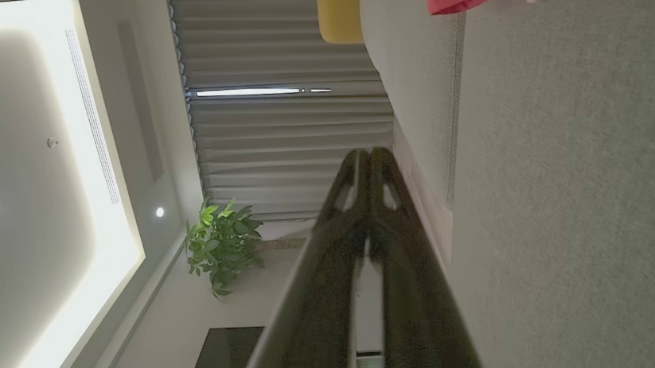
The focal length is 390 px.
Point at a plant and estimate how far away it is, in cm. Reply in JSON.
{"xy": [221, 242], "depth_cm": 334.5}
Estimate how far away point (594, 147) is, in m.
0.176
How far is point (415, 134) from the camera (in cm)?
74.8
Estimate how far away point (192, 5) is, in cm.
352.2
